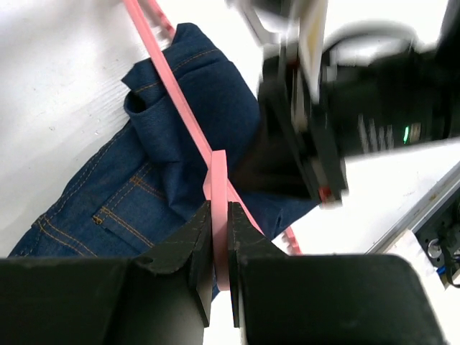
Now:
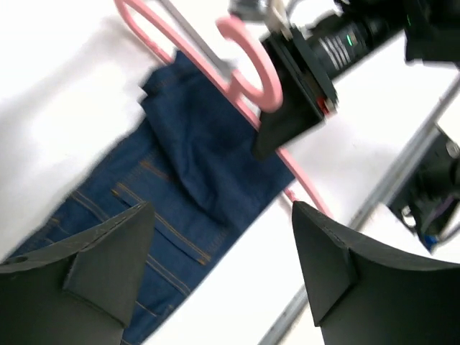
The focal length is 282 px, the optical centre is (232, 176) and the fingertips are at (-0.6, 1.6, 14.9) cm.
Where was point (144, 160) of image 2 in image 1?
[135, 176]
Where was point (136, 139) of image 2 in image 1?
[125, 147]
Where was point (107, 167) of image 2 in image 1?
[86, 186]
